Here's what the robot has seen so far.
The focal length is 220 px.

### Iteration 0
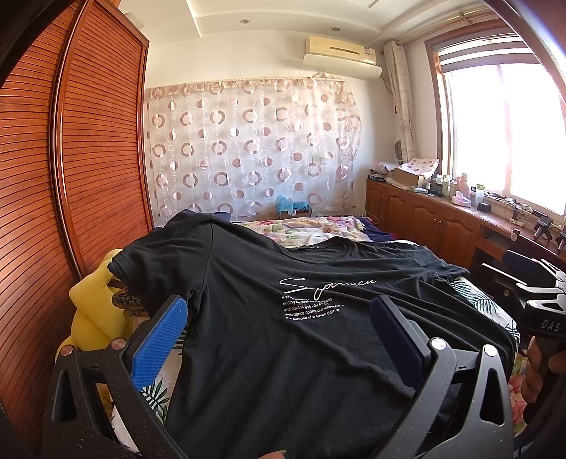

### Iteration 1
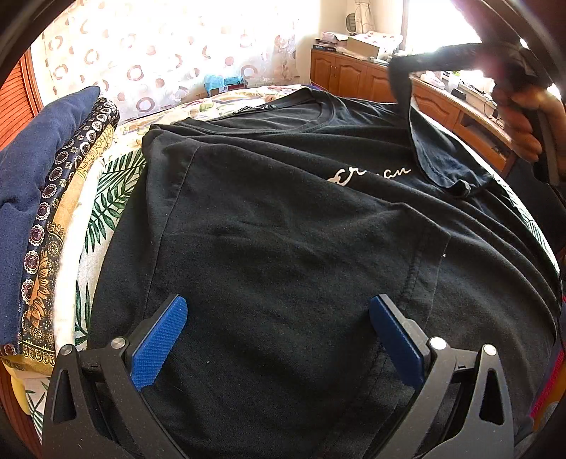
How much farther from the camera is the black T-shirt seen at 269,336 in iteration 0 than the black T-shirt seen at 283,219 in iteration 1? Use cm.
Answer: 14 cm

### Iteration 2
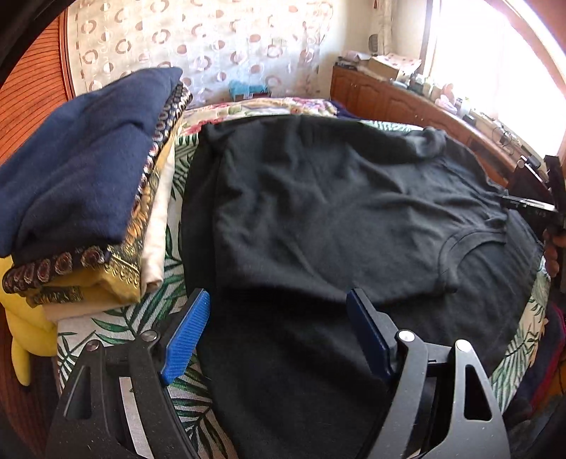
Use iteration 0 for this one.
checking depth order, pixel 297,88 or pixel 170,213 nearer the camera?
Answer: Pixel 297,88
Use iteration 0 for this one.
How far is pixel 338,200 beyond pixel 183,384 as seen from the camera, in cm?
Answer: 202 cm
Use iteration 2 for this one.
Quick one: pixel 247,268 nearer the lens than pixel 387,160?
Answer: Yes
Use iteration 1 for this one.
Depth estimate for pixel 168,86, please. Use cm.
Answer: 126 cm
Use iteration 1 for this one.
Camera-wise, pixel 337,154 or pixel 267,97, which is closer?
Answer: Pixel 337,154
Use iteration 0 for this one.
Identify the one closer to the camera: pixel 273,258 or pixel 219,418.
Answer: Pixel 219,418
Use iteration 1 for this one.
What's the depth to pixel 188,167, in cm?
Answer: 16 cm
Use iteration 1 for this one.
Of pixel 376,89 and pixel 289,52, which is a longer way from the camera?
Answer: Pixel 289,52
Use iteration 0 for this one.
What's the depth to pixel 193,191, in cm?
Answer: 202 cm
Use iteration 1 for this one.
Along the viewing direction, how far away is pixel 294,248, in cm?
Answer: 13 cm
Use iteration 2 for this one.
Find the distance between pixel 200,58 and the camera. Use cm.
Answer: 121 cm
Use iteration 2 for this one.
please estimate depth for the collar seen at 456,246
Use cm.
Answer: 16 cm
